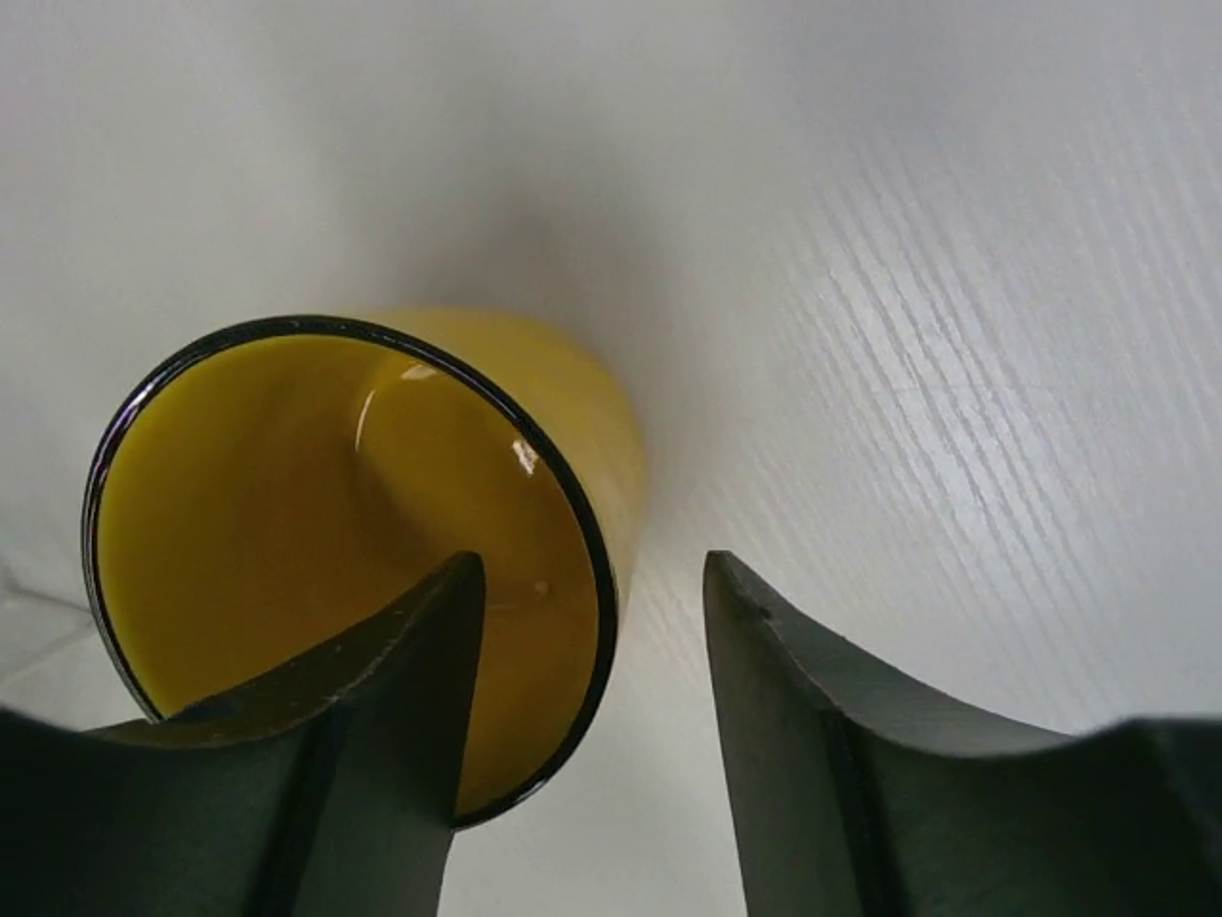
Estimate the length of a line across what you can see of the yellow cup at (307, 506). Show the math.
Physical span ≈ 8.5 cm
Opposite edges: (103, 437), (618, 613)
Apparent span = √((618 - 103)² + (613 - 437)²) = 544 px
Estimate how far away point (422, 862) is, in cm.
9.9
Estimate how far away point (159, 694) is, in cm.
12.8
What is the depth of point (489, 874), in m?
0.229
